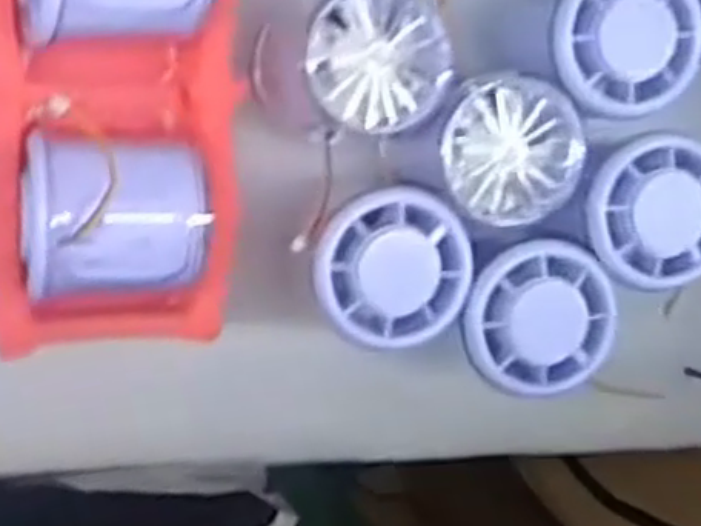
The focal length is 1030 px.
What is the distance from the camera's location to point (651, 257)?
40.7 cm

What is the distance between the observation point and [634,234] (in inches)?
15.78

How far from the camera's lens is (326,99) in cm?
35.2

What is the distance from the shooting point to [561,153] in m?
0.396

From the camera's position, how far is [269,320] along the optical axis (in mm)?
444

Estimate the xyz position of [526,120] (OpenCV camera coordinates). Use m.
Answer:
(0.059, -0.051, 0.383)

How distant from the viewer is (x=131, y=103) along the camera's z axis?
0.374 m

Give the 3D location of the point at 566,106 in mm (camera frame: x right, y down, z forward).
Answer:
(73, -56, 387)

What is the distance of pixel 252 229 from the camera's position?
0.441m

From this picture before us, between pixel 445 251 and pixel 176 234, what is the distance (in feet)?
0.331

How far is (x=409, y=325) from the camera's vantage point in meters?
0.382

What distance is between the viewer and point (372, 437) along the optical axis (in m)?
0.442

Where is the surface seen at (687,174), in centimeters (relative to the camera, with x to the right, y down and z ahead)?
(11.7, -3.3, 40.3)
